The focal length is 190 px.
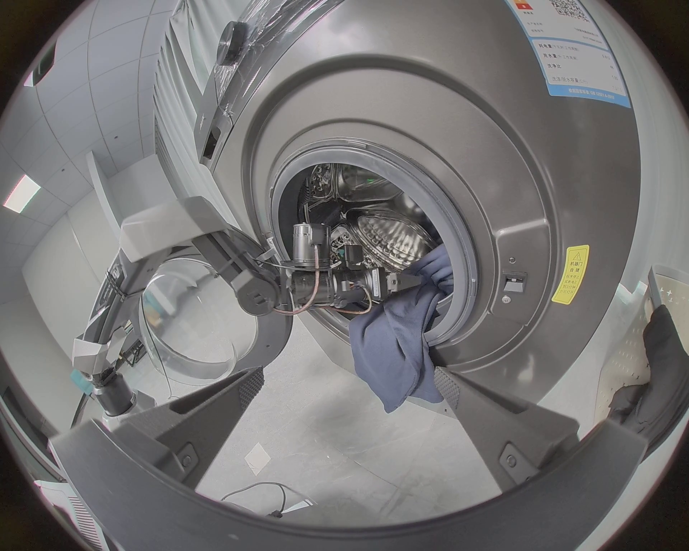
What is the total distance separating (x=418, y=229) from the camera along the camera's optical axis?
46.9 cm

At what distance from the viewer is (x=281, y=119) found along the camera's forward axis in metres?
0.17

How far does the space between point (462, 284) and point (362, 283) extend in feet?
0.47

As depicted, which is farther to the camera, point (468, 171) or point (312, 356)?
point (312, 356)

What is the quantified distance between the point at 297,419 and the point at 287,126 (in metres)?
0.77

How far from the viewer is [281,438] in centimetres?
48.4

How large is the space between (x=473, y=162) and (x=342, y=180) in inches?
19.08

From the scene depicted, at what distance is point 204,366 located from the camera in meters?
0.40

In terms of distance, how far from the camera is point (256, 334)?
16.24 inches

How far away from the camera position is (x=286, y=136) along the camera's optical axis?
0.588 ft

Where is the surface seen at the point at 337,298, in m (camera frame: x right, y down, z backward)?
(-0.011, 0.033, -0.262)

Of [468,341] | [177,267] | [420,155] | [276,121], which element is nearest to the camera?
[420,155]

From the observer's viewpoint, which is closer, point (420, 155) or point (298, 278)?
point (420, 155)

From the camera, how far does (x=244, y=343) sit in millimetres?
409

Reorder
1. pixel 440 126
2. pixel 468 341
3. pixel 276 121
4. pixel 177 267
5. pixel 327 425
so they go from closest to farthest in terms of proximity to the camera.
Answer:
pixel 440 126
pixel 276 121
pixel 468 341
pixel 177 267
pixel 327 425

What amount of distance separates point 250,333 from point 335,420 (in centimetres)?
38.7

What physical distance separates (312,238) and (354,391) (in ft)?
1.80

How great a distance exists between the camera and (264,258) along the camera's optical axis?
1.201 ft

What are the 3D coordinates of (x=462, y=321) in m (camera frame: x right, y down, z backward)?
(0.131, 0.051, -0.183)

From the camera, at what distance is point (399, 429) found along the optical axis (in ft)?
1.35

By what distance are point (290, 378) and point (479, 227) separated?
808 millimetres

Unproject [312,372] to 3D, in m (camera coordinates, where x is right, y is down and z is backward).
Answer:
(-0.131, 0.389, -0.687)

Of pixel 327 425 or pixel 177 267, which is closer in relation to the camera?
pixel 177 267
